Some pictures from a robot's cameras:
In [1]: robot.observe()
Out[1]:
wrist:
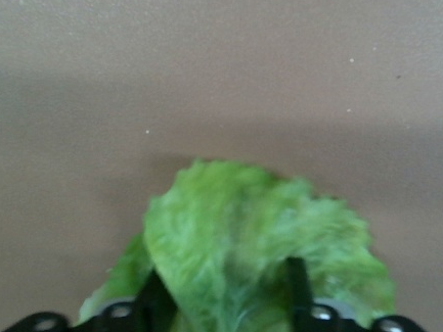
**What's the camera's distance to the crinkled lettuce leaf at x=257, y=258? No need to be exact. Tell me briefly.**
134 mm, roughly.

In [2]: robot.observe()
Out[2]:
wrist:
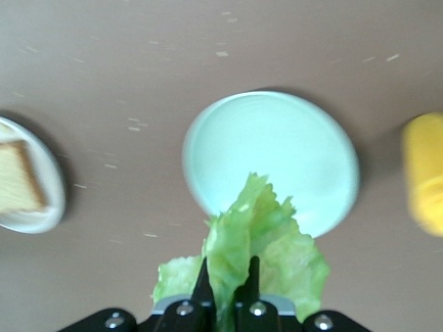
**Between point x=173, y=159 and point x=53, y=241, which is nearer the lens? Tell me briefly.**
Going with point x=173, y=159.

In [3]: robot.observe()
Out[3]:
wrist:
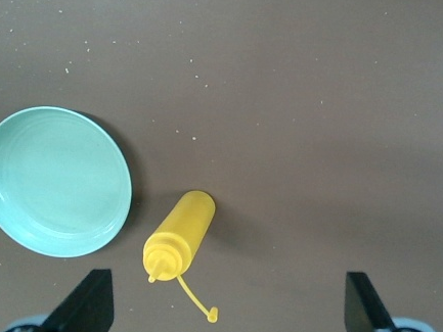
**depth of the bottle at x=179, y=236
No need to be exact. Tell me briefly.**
Looks like 399 mm.

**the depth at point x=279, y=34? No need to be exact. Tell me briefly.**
It's roughly 450 mm from the lens.

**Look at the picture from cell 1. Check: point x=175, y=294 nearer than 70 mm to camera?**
Nope.

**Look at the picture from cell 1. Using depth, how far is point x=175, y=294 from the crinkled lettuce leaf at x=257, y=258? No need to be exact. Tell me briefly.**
approx 29 mm

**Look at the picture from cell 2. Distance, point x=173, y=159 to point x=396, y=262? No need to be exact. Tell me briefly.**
Best guess: 310 mm.

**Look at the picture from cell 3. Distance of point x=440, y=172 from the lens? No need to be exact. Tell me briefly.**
Somewhere near 463 mm.

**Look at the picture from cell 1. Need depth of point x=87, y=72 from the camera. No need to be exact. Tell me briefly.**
It's 145 mm away.

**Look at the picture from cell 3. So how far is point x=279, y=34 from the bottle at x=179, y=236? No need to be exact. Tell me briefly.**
The distance is about 253 mm.

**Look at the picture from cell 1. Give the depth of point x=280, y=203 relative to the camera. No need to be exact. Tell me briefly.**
Maybe 138 mm.

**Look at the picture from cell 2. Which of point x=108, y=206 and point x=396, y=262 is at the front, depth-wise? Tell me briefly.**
Point x=396, y=262, I think.

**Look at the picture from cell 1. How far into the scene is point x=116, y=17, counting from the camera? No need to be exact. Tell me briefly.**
Point x=116, y=17 sits about 139 mm away.

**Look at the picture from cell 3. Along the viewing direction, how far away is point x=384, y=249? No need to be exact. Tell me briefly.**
It's about 499 mm away.

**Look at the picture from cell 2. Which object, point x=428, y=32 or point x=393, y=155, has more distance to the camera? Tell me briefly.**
Point x=393, y=155 is the farther one.

